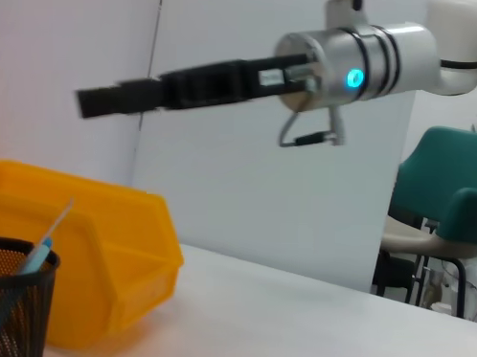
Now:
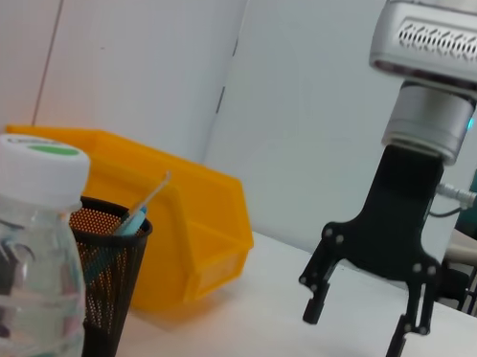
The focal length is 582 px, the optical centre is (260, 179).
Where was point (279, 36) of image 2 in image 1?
[194, 46]
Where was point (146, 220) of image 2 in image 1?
[51, 253]
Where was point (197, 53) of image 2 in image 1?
[110, 69]
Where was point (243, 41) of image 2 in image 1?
[159, 53]
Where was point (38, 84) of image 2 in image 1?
out of view
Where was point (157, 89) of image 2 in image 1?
[69, 110]
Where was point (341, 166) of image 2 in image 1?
[271, 170]
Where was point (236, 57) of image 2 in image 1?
[153, 71]
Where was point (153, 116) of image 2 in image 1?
[68, 139]
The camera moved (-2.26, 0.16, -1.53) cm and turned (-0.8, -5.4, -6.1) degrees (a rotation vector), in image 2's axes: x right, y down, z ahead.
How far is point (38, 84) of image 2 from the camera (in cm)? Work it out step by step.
Same point in image 1: out of view, so can't triangulate
Depth by eye ≈ 56.0 cm
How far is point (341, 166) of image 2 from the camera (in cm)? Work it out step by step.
Same point in image 1: (271, 170)
Lens distortion: small
Without the rotation = (271, 170) rotated by (0.8, 5.4, 6.1) degrees = (327, 166)
Shift in x = 327 − 341 = -14 px
Pixels from centre = 327 − 260 = 67 px
Depth = (focal length × move right − pixels from centre × move ahead) ÷ shift = (582 × (-2.26) − 67 × (-1.53)) ÷ (-14) = (-1315.32 − (-102.51)) ÷ (-14) = -1212.81 ÷ (-14) = 86.6 cm
